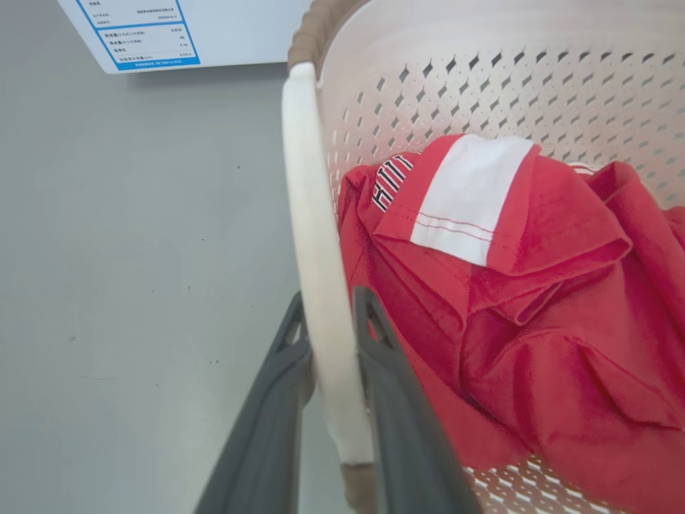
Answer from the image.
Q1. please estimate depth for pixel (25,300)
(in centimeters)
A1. 23.3 centimeters

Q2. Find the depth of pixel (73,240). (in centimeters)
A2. 24.9 centimeters

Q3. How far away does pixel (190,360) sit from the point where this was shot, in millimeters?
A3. 227 millimeters

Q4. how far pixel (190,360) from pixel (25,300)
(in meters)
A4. 0.126 meters

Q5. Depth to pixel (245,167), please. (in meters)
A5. 0.275 meters

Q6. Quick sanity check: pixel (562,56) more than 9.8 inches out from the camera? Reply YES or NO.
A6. NO

